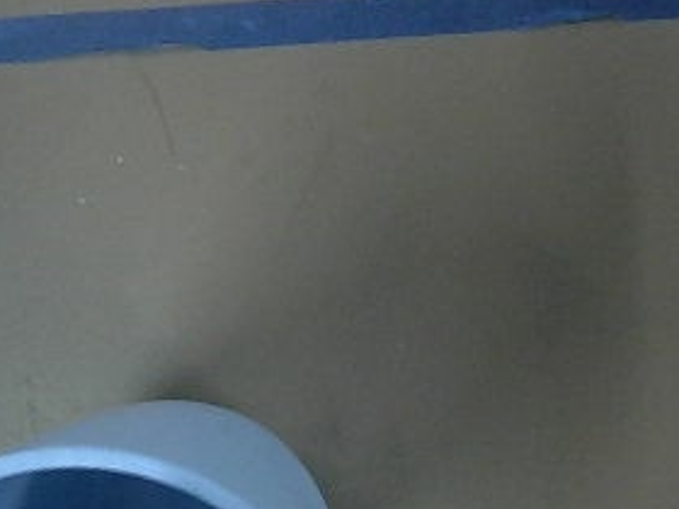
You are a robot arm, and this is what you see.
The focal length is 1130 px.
### Report the point-to-point distance between point (500, 430) and point (527, 13). (in metres) Reply in plain English.
~0.091 meters

### Report the point-to-point distance between point (132, 129) and point (44, 86). (in metres) Reply in plain English.
~0.021 meters

### Report the point-to-point distance between point (675, 500) and point (617, 207). (in metres) Reply in plain English.
~0.067 meters

### Give me the range from the camera to point (132, 129). (in metres) Reply in plain English.
Estimated at 0.249 meters.

### Does point (88, 500) fall at a range of less than 0.6 meters from the camera? True or false?
True.

### What depth does the camera see point (675, 500) at? (in metres) Reply in plain English.
Maybe 0.249 meters.

### I want to know how far point (44, 86) is from the camera. (in metres) Reply in plain English.
0.249 meters.

### Compute the depth of point (500, 430) in camera coordinates. (in metres) Reply in plain English.
Depth: 0.250 meters.

